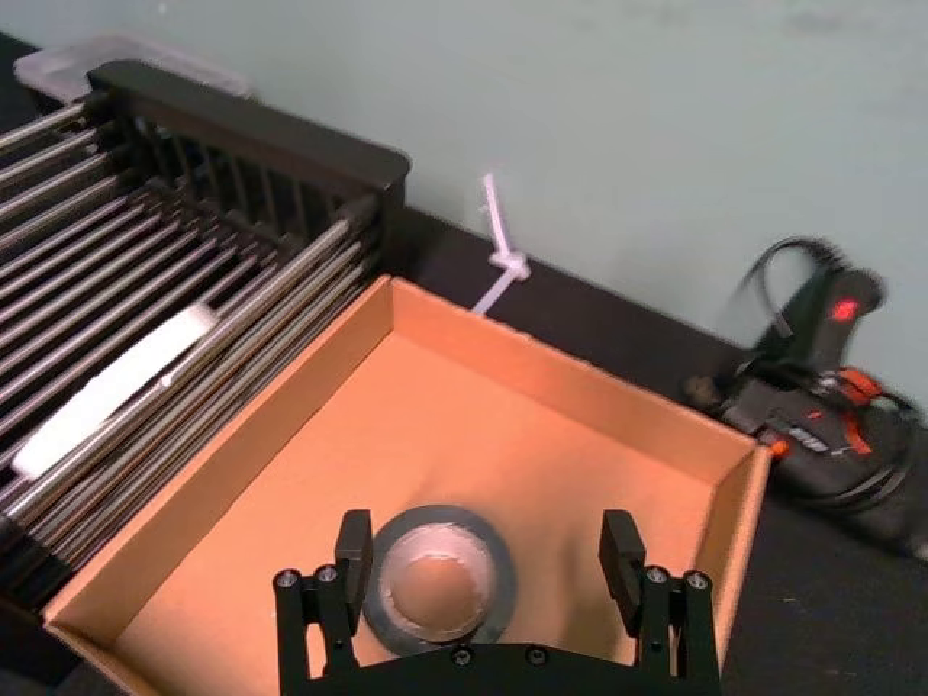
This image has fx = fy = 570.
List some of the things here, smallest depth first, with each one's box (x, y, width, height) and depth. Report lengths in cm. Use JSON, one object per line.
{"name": "white plastic object", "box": [12, 303, 206, 177], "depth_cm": 19.6}
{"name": "gray tape roll", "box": [364, 505, 152, 152], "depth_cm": 20.9}
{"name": "black electronic device", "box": [686, 238, 242, 323], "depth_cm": 25.0}
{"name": "cardboard box", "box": [45, 278, 723, 418], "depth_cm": 29.8}
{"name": "white plastic object", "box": [473, 173, 58, 142], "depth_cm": 35.7}
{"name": "metal rod rack", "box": [0, 64, 409, 546], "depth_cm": 38.1}
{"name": "white plastic object", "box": [14, 33, 238, 71], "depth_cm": 41.7}

